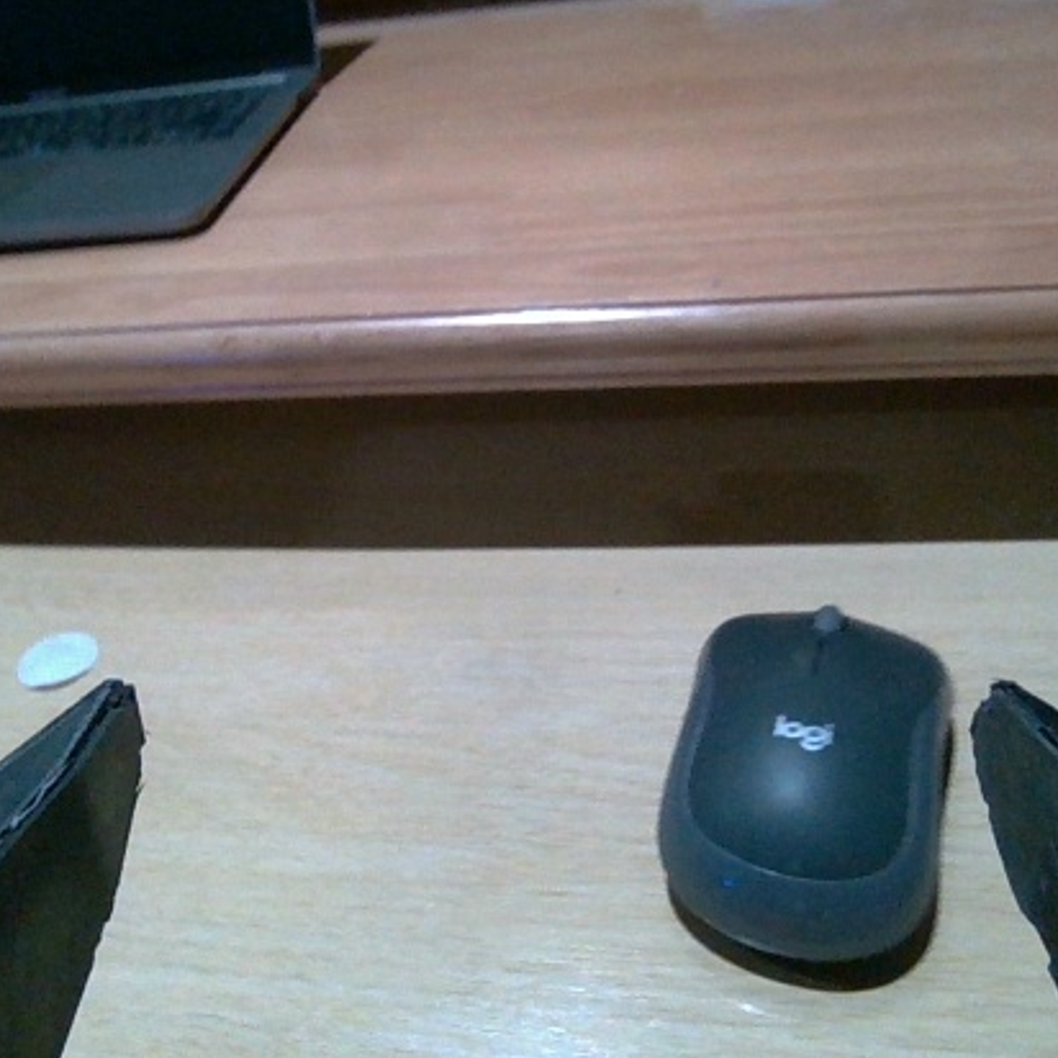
**Question:** check: width of the mouse < 10 cm? Write 1 for yes and 0 for no.
**Answer:** 1

**Question:** Give me the longest visible dimension of the mouse. (in cm)
**Answer:** 8.0 cm

**Question:** Which is the more distant of the pulled-out light wood tray and the mouse?
**Answer:** The pulled-out light wood tray

**Question:** how far is the mouse at (805, 779) from the pulled-out light wood tray at (391, 763) in real life
(in cm)
**Answer:** 11.0 cm

